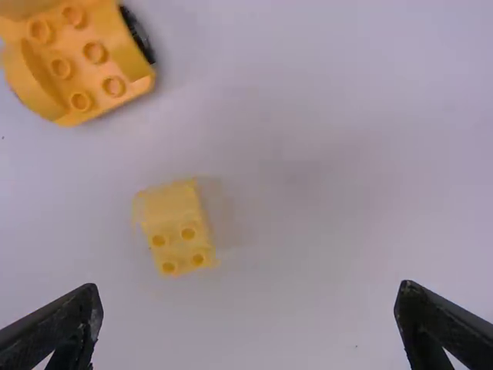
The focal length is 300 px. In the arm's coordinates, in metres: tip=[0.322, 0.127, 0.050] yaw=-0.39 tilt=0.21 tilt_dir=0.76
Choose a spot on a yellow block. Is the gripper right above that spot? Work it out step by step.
Yellow block: at (178, 232)
Where the gripper would land: (236, 209)
Gap right in the image ≈ -0.032 m
Gap up in the image ≈ -0.004 m
Image right, in the arm's axes = (cos(yaw), sin(yaw)) = (cos(-0.39), sin(-0.39)) = (0.925, -0.380)
Image up, in the arm's axes = (-sin(yaw), cos(yaw)) = (0.380, 0.925)
Move = gap right × image right + gap up × image up = -0.032 × (0.925, -0.380) + (-0.004) × (0.380, 0.925) = (-0.031, 0.008) m
Goal = tip + move = (0.322, 0.127) + (-0.031, 0.008) = (0.291, 0.135) m
Length of the move = √((-0.031)² + 0.008²) = 0.032 m
Lined up (within 0.02 m)? 0.032 ≥ 0.02, so no
